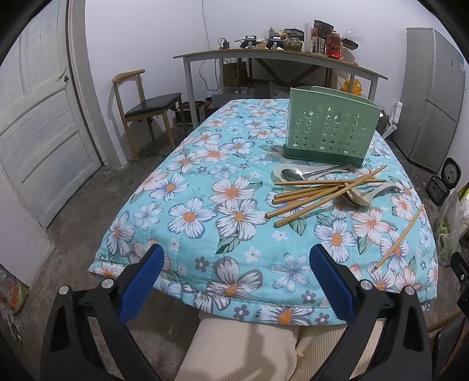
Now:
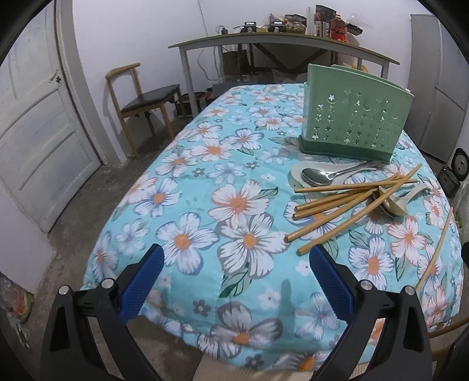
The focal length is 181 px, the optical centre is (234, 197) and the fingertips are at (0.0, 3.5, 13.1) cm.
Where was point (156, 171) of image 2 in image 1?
[167, 167]
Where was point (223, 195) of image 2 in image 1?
[221, 186]
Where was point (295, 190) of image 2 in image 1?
[274, 183]
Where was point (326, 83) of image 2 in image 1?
[303, 102]
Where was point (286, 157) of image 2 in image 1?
[270, 160]
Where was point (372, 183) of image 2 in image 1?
[341, 180]
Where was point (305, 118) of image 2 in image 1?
[287, 130]
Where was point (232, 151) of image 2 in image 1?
[228, 155]
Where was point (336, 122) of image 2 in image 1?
[311, 133]
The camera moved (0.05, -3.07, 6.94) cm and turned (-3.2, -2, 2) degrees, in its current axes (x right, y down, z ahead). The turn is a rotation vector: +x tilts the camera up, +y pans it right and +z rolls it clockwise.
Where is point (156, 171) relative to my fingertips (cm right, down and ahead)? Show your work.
Match in image 1: (167, 167)
Lens distortion: small
With the camera's turn undone = (167, 167) rotated by (3.2, 2, -2) degrees = (172, 159)
Disparity in x = 172 − 156 = 16 px
Pixels from centre = 172 − 234 = -62 px
Depth = (focal length × move right − pixels from centre × move ahead) / disparity = (181 × 0.05 − (-62) × 6.94) / 16 = (9.05 − (-430.28)) / 16 = 439.33 / 16 = 27.5 cm
Right of the camera ≈ -12.7 cm
Down from the camera ≈ -4.4 cm
From the fingertips = (right, down, depth) − fingertips = (-12.7, -4.4, 27.5) − (0.0, 3.5, 13.1) = (-12.7, -7.9, 14.4) cm
Is that point where the fingertips would close? no
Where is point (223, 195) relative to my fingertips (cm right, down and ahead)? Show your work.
Match in image 1: (221, 186)
Lens distortion: small
With the camera's turn undone = (221, 186) rotated by (3.2, 2, -2) degrees = (227, 176)
Disparity in y = 176 − 195 = -19 px
Pixels from centre = 176 − 197 = -21 px
Depth = (focal length × move down − pixels from centre × move ahead) / disparity = (181 × (-3.07) − (-21) × 6.94) / (-19) = (-555.67 − (-145.74)) / (-19) = -409.93 / (-19) = 21.6 cm
Right of the camera = (x − centre x) × depth / focal length = (223 − 234) × 21.6 / 181 = -1.3 cm
Down from the camera = (y − centre y) × depth / focal length = (195 − 197) × 21.6 / 181 = -0.2 cm
From the fingertips = (right, down, depth) − fingertips = (-1.3, -0.2, 21.6) − (0.0, 3.5, 13.1) = (-1.3, -3.7, 8.5) cm
Is that point where the fingertips would close? no
